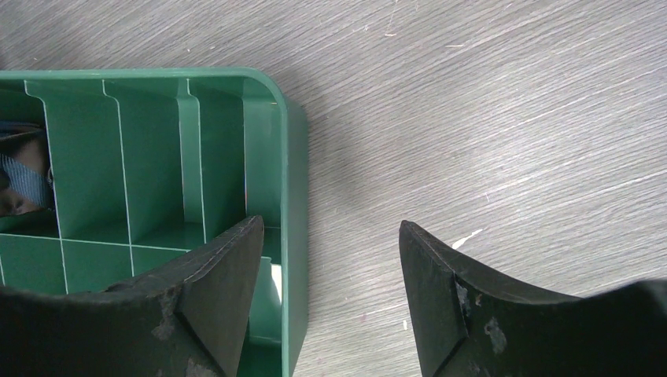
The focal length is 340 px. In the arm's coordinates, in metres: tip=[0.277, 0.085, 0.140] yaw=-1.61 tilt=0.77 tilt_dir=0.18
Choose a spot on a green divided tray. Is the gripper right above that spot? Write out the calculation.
Green divided tray: at (179, 141)
Going straight down, the gripper lands at: (365, 190)
Offset right in the picture ≈ -0.162 m
Offset up in the picture ≈ 0.040 m
Picture right, in the arm's axes = (cos(yaw), sin(yaw)) = (cos(-1.61), sin(-1.61)) = (-0.039, -0.999)
Picture up, in the arm's axes = (-sin(yaw), cos(yaw)) = (0.999, -0.039)
Move = offset right · picture right + offset up · picture up = -0.162 · (-0.039, -0.999) + 0.040 · (0.999, -0.039) = (0.046, 0.160) m
Goal = tip + move = (0.277, 0.085) + (0.046, 0.160) = (0.323, 0.245) m
Length of the move = √(0.046² + 0.160²) = 0.166 m
Lined up (within 0.02 m)? 0.166 ≥ 0.02, so no
